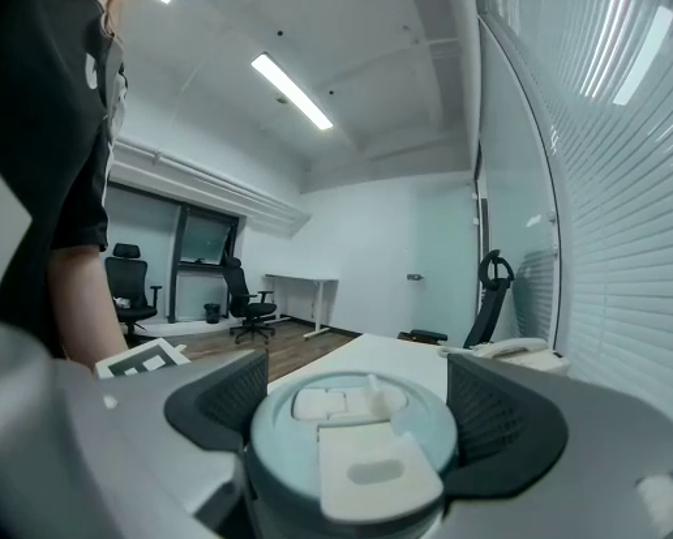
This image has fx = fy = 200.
[request] Estimate how far from the lens the spot at pixel (378, 165) is. Report lengths in m.
[reply] 2.82
[request] Find the real distance, not the image one, between the spot at pixel (457, 223) and the spot at pixel (360, 285). Report lengths in m.
[reply] 1.56
[request] Give me the depth of the spot at pixel (208, 261). Report lengths in m.
[reply] 2.89
[request] Say the depth of the spot at pixel (360, 285). Report lengths in m.
[reply] 2.85
[request] What depth does the camera see the spot at pixel (511, 279) at, in m?
[reply] 0.66
[request] quick q: the spot at pixel (275, 295) farther from cam than the spot at pixel (463, 106)?
[reply] yes
[request] If I'm looking through this camera, how far away is the spot at pixel (457, 223), in m?
[reply] 2.13
